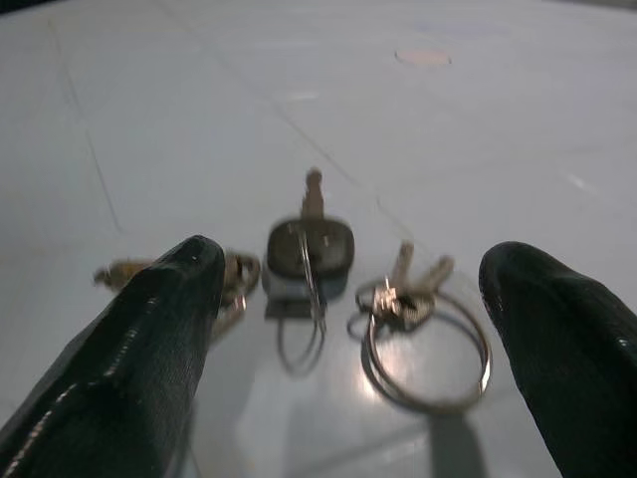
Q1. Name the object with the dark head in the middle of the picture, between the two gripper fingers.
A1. a key

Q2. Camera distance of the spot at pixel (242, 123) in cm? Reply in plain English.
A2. The camera sees the spot at pixel (242, 123) at a depth of 23.9 centimeters.

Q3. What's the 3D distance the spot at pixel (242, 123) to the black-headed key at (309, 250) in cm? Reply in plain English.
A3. Going straight from the spot at pixel (242, 123) to the black-headed key at (309, 250) covers 12.2 centimeters.

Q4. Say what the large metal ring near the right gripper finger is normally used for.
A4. holding keys together

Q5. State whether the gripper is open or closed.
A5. The gripper is open.

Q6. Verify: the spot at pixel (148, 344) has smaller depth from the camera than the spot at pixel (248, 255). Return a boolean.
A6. true

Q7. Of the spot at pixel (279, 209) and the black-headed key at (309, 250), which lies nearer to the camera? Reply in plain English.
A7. Of the black-headed key at (309, 250) and the spot at pixel (279, 209), the one nearer the lens is the black-headed key at (309, 250).

